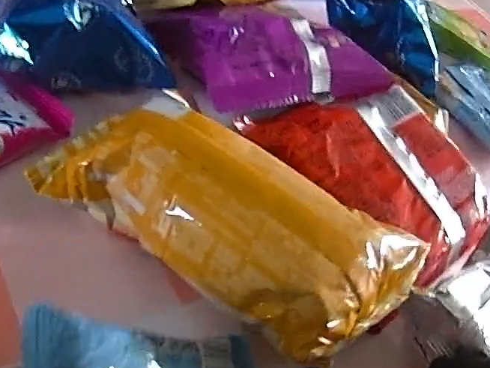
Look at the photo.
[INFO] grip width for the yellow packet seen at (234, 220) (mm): 47
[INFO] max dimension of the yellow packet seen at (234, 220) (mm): 117
